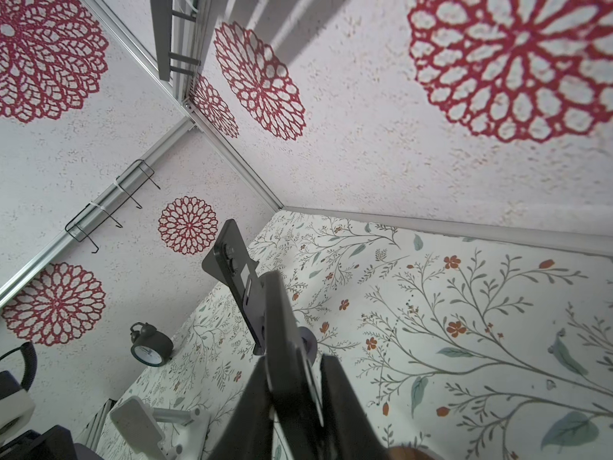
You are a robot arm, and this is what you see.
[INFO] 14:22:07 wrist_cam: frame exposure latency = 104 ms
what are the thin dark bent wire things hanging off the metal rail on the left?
They look like wire hooks hung over the rail.
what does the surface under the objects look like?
It's a white surface printed with leafy branches and small orange flowers.
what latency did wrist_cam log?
104 ms
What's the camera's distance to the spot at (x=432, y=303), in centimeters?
28.2 cm
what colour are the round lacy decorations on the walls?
Dark red
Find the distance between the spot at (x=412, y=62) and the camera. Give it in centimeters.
24.7 cm
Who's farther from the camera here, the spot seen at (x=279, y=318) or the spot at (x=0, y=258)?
The spot at (x=0, y=258)
